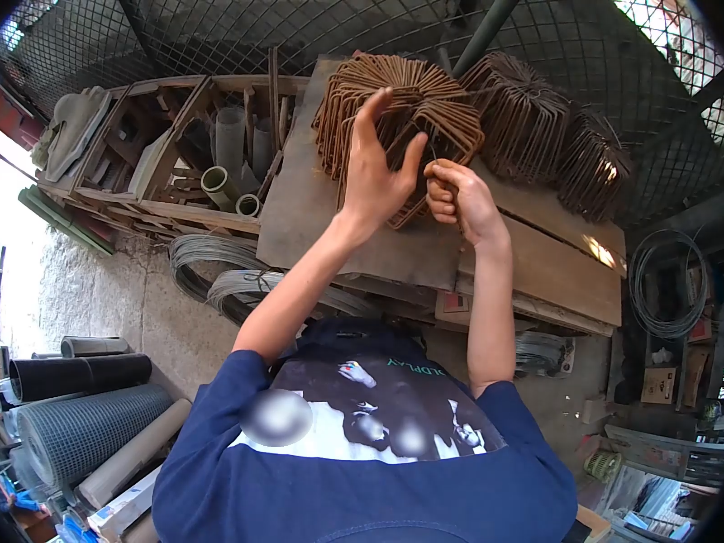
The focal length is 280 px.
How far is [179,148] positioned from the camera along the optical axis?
789 millimetres

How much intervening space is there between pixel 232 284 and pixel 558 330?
115.2 centimetres

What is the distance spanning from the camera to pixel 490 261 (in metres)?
0.317

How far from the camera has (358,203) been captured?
0.294m

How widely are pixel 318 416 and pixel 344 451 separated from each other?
1.93 inches

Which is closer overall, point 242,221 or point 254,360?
point 254,360

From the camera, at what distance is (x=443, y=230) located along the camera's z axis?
20.06 inches

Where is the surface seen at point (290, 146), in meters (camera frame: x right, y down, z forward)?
(-0.149, -0.264, 0.534)

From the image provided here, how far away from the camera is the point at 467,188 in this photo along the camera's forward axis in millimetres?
287

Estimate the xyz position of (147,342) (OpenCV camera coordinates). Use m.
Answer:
(-1.346, 0.449, 1.322)

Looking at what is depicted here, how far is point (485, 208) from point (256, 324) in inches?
12.01

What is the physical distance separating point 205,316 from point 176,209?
2.999ft

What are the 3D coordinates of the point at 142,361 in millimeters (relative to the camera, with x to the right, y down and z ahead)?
(-1264, 527, 1171)

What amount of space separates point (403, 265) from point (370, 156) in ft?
0.824

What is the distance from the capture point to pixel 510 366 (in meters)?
0.345

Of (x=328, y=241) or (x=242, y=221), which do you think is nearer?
(x=328, y=241)

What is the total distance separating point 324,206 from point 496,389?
0.416 meters

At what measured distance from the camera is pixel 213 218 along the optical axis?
703mm

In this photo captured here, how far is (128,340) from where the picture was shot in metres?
1.306

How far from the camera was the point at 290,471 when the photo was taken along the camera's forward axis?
0.164m
